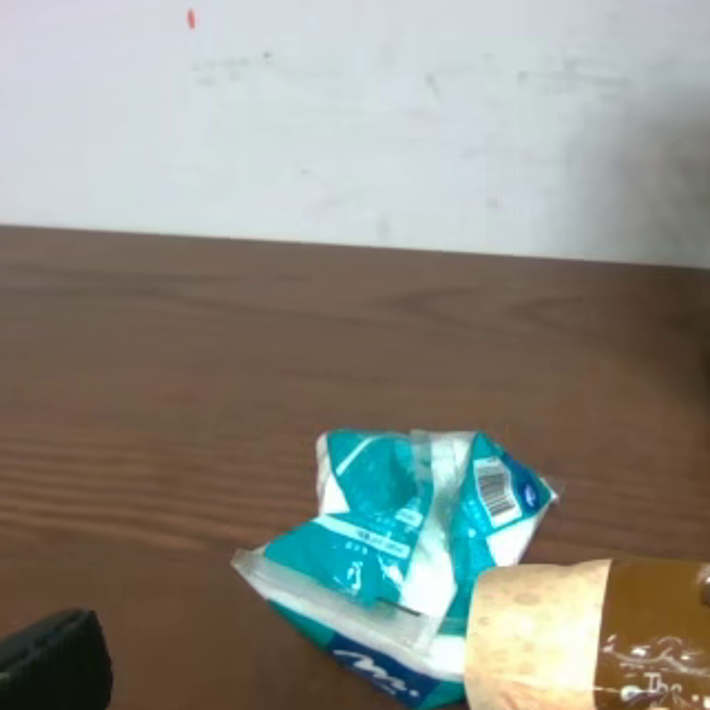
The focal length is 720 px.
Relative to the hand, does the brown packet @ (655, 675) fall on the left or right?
right
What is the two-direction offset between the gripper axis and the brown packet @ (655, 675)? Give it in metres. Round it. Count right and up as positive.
(0.07, -0.11)
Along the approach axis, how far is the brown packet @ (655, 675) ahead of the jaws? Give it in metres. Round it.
0.09
